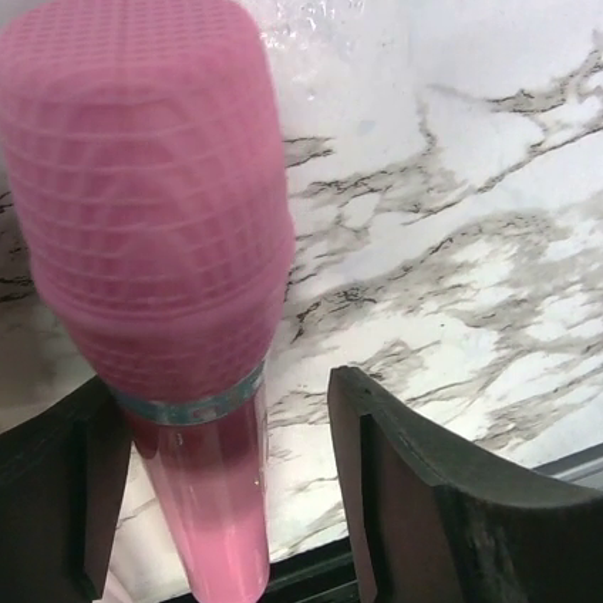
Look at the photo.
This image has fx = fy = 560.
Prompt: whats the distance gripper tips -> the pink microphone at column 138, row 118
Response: 89 mm.

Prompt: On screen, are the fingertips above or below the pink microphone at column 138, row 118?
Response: Below.

